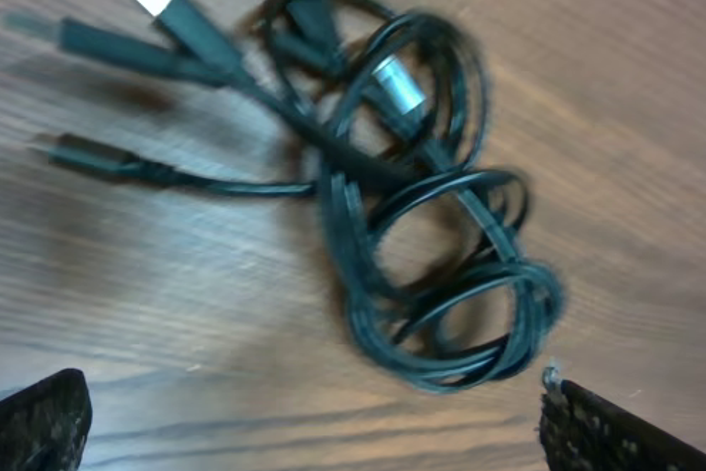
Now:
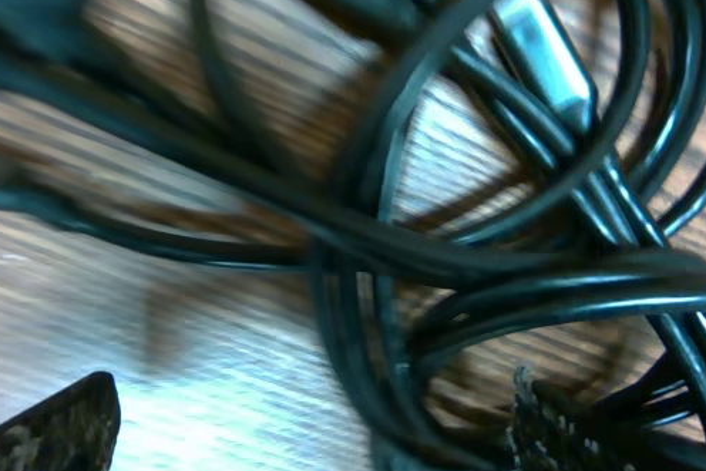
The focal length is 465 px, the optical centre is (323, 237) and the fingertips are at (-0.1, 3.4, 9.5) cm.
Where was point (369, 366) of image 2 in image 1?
[353, 236]
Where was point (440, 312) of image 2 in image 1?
[380, 207]
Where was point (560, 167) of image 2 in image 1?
[410, 143]
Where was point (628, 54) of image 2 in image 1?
[435, 85]
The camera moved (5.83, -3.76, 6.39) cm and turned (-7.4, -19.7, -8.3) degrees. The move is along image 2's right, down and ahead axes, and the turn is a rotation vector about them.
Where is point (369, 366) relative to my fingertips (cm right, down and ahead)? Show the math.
In image 1: (353, 236)
Lens distortion: small
Corrected for the turn = (353, 236) rotated by (7.4, 19.7, 8.3) degrees = (529, 190)
Shift in y = 190 - 366 = -176 px
Pixels from centre = 190 - 237 = -47 px
Depth = (focal length * move down - pixels from centre * move ahead) / shift = (465 * (-3.76) - (-47) * 6.39) / (-176) = (-1748.4 - (-300.33)) / (-176) = -1448.07 / (-176) = 8.2 cm
Right of the camera = (x - centre x) * depth / focal length = (369 - 323) * 8.2 / 465 = 0.8 cm
Down from the camera = (y - centre y) * depth / focal length = (366 - 237) * 8.2 / 465 = 2.3 cm
From the fingertips = (right, down, depth) - fingertips = (0.8, 2.3, 8.2) - (-0.1, 3.4, 9.5) = (0.9, -1.1, -1.3) cm
Between the fingers? maybe
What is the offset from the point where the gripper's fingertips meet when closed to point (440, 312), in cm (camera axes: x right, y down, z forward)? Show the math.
In image 1: (380, 207)
Lens distortion: small
Corrected for the turn = (380, 207) rotated by (7.4, 19.7, 8.3) degrees = (568, 161)
Shift in y = 161 - 312 = -151 px
Pixels from centre = 161 - 237 = -76 px
Depth = (focal length * move down - pixels from centre * move ahead) / shift = (465 * (-3.76) - (-76) * 6.39) / (-151) = (-1748.4 - (-485.64)) / (-151) = -1262.76 / (-151) = 8.4 cm
Right of the camera = (x - centre x) * depth / focal length = (440 - 323) * 8.4 / 465 = 2.1 cm
Down from the camera = (y - centre y) * depth / focal length = (312 - 237) * 8.4 / 465 = 1.4 cm
From the fingertips = (right, down, depth) - fingertips = (2.1, 1.4, 8.4) - (-0.1, 3.4, 9.5) = (2.2, -2.0, -1.1) cm
Between the fingers? no
